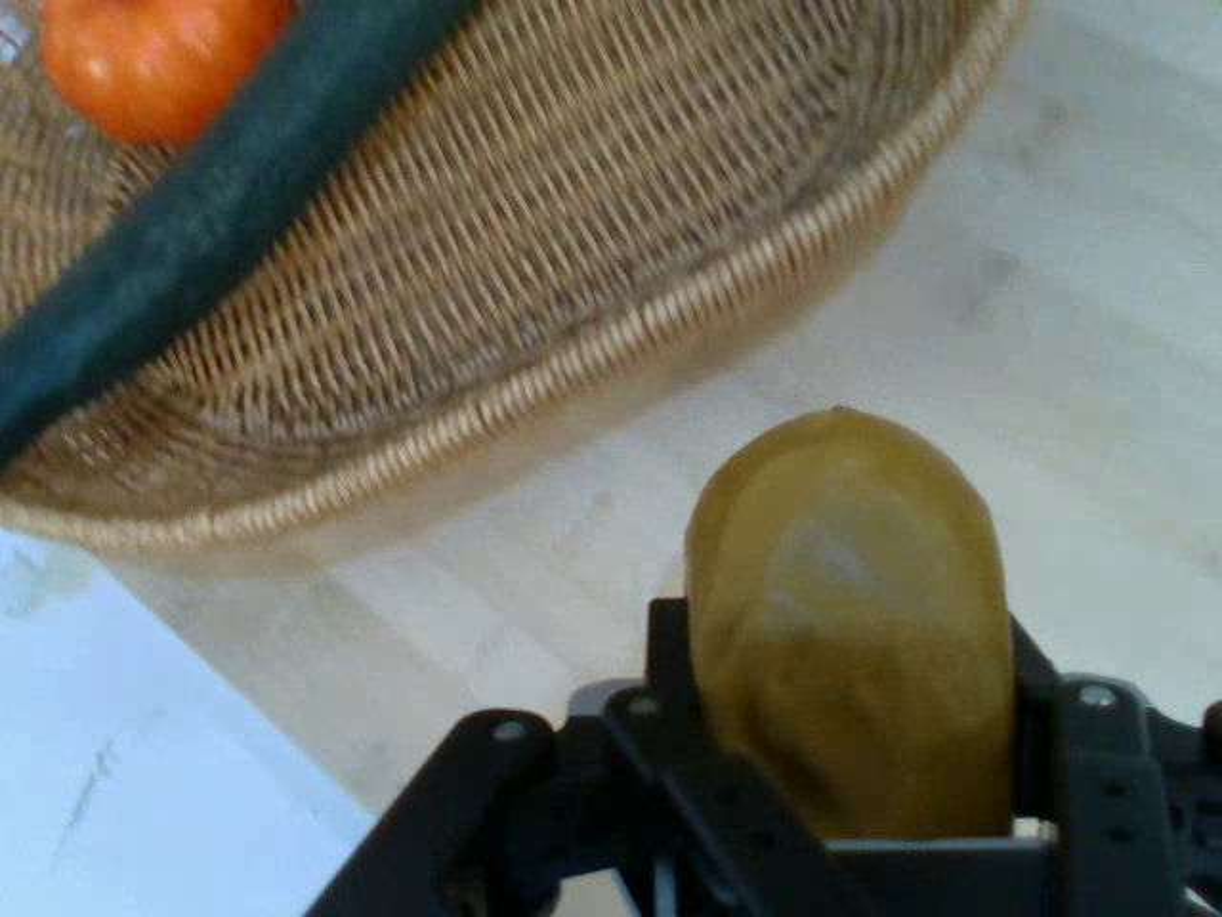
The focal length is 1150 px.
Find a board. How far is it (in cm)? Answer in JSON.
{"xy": [1070, 287], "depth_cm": 31.6}
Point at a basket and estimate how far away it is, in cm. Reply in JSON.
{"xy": [571, 363], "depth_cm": 26.5}
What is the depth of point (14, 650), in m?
0.37
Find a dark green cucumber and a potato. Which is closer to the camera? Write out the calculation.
Dark green cucumber: at (210, 209), depth: about 31.3 cm
Potato: at (850, 610), depth: about 14.6 cm
Compare the depths: 14.6 < 31.3
Answer: potato
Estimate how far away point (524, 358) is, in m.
0.34
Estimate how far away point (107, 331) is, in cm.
30.1
